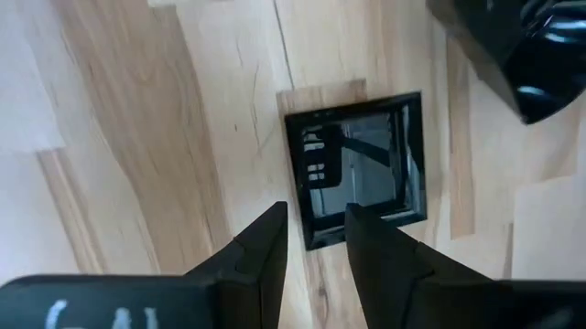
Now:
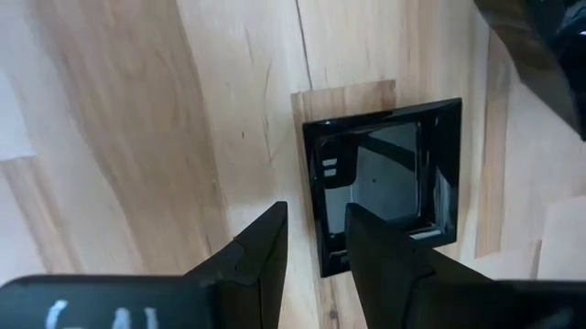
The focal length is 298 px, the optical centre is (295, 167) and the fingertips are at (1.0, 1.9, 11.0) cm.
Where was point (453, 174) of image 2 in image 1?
[419, 158]
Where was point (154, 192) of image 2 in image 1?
[162, 180]
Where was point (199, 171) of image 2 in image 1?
[199, 160]
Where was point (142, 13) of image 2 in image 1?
[151, 30]
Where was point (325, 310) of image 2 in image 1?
[314, 288]
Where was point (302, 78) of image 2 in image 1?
[285, 79]
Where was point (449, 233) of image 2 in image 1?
[421, 212]
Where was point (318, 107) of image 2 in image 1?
[299, 103]
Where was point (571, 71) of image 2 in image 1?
[517, 69]
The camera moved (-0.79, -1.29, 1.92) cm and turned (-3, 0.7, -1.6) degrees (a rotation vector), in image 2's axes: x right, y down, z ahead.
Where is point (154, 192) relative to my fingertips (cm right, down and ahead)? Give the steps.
Same point in image 1: (162, 180)
Lens distortion: small
Corrected for the turn = (162, 180) rotated by (3, -0.7, 1.6) degrees = (158, 161)
Parallax in y = 161 − 192 = -31 px
Pixels from centre = 161 − 167 = -6 px
Depth = (focal length × move down − pixels from centre × move ahead) ÷ parallax = (298 × (-1.29) − (-6) × 1.92) ÷ (-31) = (-384.42 − (-11.52)) ÷ (-31) = -372.9 ÷ (-31) = 12.0 cm
Right of the camera = (x − centre x) × depth ÷ focal length = (154 − 295) × 12.0 ÷ 298 = -5.7 cm
Down from the camera = (y − centre y) × depth ÷ focal length = (192 − 167) × 12.0 ÷ 298 = 1.0 cm
From the fingertips = (right, down, depth) − fingertips = (-5.7, 1.0, 12.0) − (1.0, 1.9, 11.0) = (-6.7, -0.9, 1.0) cm
Is that point where the fingertips would close? no
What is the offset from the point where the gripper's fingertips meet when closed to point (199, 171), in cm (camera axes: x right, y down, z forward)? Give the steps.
Same point in image 1: (199, 160)
Lens distortion: small
Corrected for the turn = (199, 160) rotated by (3, -0.7, 1.6) degrees = (195, 142)
Parallax in y = 142 − 171 = -29 px
Pixels from centre = 142 − 167 = -25 px
Depth = (focal length × move down − pixels from centre × move ahead) ÷ parallax = (298 × (-1.29) − (-25) × 1.92) ÷ (-29) = (-384.42 − (-48)) ÷ (-29) = -336.42 ÷ (-29) = 11.6 cm
Right of the camera = (x − centre x) × depth ÷ focal length = (199 − 295) × 11.6 ÷ 298 = -3.7 cm
Down from the camera = (y − centre y) × depth ÷ focal length = (171 − 167) × 11.6 ÷ 298 = 0.2 cm
From the fingertips = (right, down, depth) − fingertips = (-3.7, 0.2, 11.6) − (1.0, 1.9, 11.0) = (-4.7, -1.7, 0.6) cm
Is that point where the fingertips would close? maybe
